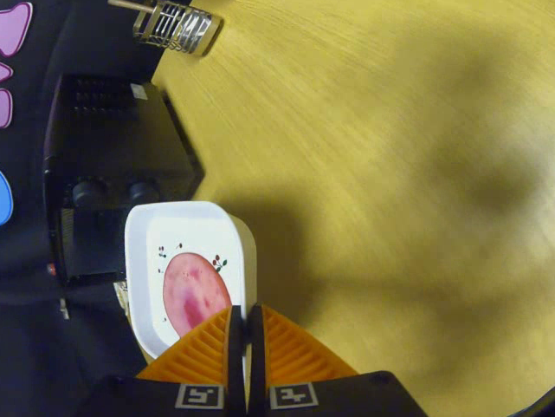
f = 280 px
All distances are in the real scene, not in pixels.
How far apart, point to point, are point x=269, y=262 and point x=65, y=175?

22.4 cm.

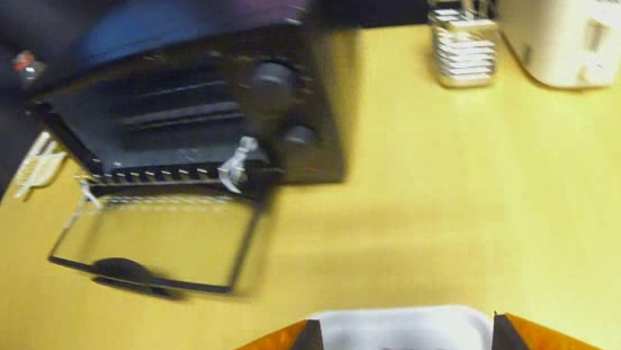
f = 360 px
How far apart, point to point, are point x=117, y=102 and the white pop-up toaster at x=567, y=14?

56.2 cm.

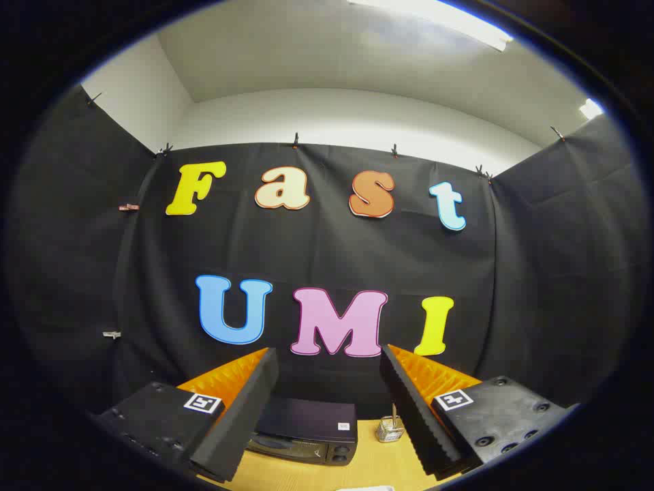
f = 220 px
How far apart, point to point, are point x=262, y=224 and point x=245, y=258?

16.9 cm.

